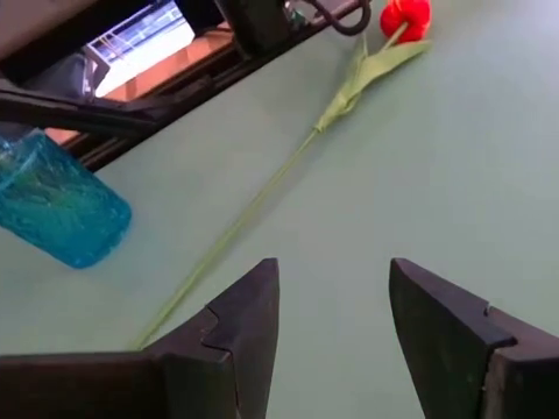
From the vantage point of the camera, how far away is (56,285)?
283 mm

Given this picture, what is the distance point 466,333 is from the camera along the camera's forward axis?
0.07m

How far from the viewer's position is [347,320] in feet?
0.57

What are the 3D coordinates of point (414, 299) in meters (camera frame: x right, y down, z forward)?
(0.031, 0.021, 0.086)

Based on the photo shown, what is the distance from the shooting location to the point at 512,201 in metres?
0.17

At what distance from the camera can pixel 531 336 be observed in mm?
61

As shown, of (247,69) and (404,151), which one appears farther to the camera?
(247,69)

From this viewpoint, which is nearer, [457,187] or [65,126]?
[457,187]

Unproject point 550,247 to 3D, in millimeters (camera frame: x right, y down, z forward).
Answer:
(115, 16, 152)

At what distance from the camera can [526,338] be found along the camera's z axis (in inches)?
2.38

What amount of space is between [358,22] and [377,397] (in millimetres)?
263

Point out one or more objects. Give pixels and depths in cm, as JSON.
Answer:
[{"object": "blue vase", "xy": [49, 199], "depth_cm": 24.5}]

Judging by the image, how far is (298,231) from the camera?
8.54 inches

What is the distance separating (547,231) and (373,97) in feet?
0.47

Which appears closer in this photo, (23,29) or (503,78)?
(503,78)

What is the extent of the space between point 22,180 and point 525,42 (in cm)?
32.1

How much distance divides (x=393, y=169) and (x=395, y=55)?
0.10 m

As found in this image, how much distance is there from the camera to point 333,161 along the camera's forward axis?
237 millimetres
